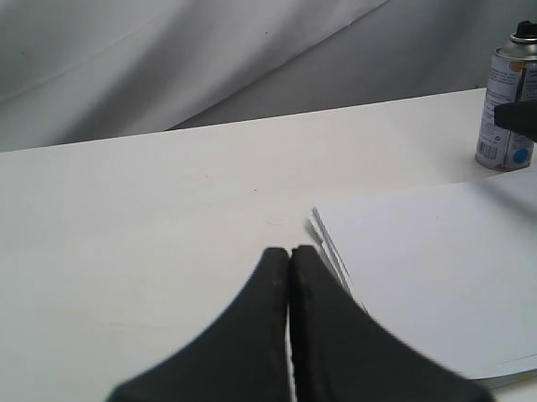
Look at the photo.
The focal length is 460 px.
To line up with the spray can, the gripper must shift right.
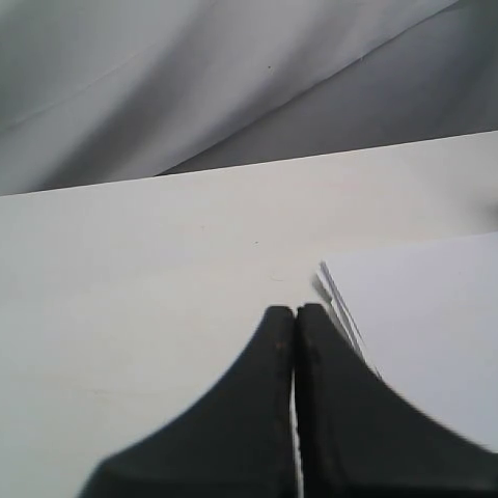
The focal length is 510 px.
To line up with the paper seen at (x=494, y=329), the gripper must shift right.
